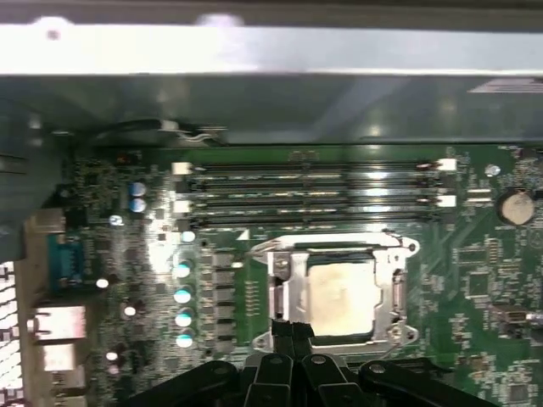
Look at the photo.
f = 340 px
**Judging from the image, how far is the metal-framed socket seen at (284, 292) from the surface at (233, 204)? Report lengths in cm. Leave out the unit.**
6.0

**Depth reading at the metal-framed socket seen at (284, 292)? Report lengths in cm. Leave out the unit.**
19.9

**Would you say the surface at (233, 204) sits under 40 cm away from the camera?**
Yep

**How far into the scene is the surface at (219, 192), counting from the camera? Report lengths in cm. Leave out the unit.**
19.7

**The surface at (90, 191): how much farther than the surface at (54, 147)? Report lengths in cm. Leave out the unit.**
5.2

**What's the distance from my viewpoint to the surface at (378, 240)? Report lengths in cm. Leave out the unit.**
20.5

**How far does the surface at (344, 312) lie from the point of view of this shot? Report lengths in cm. Leave out the unit.**
20.1

**What's the length of the vector from the surface at (344, 312) to the surface at (120, 343)? Report lengths in cm. Leave out the unit.**
13.5

